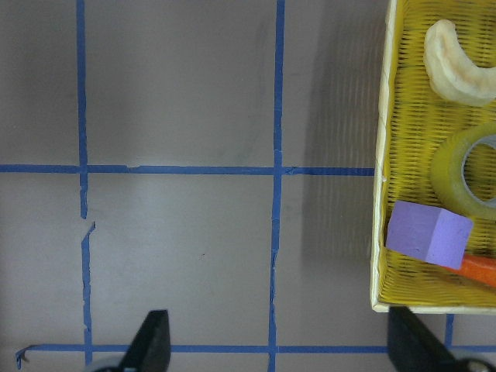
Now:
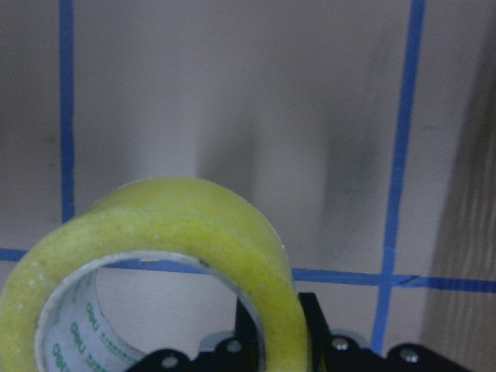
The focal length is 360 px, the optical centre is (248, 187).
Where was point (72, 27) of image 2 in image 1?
[82, 28]
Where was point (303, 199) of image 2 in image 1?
[223, 122]
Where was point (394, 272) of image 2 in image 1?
[282, 165]
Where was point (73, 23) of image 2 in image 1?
[83, 25]
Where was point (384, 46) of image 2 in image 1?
[261, 29]
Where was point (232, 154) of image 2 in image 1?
[178, 97]
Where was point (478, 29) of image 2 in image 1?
[315, 16]
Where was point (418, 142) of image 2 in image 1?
[287, 84]
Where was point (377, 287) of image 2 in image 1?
[272, 176]
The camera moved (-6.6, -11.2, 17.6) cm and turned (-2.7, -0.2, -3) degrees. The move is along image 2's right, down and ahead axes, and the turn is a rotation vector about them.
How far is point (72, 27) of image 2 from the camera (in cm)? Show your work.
Same point in image 1: (82, 28)
Lens distortion: small
Corrected for the turn = (82, 28) rotated by (2.7, 0.2, 3) degrees = (89, -1)
Disparity in y = -1 - 27 = -28 px
Pixels from centre = -1 - 187 = -188 px
Depth = (focal length * move down - pixels from centre * move ahead) / disparity = (360 * (-11.2) - (-188) * 17.6) / (-28) = (-4032 - (-3308.8)) / (-28) = -723.2 / (-28) = 25.8 cm
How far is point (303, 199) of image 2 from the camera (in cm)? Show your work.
Same point in image 1: (223, 122)
Lens distortion: small
Corrected for the turn = (223, 122) rotated by (2.7, 0.2, 3) degrees = (228, 103)
Disparity in y = 103 - 199 = -96 px
Pixels from centre = 103 - 187 = -84 px
Depth = (focal length * move down - pixels from centre * move ahead) / disparity = (360 * (-11.2) - (-84) * 17.6) / (-96) = (-4032 - (-1478.4)) / (-96) = -2553.6 / (-96) = 26.6 cm
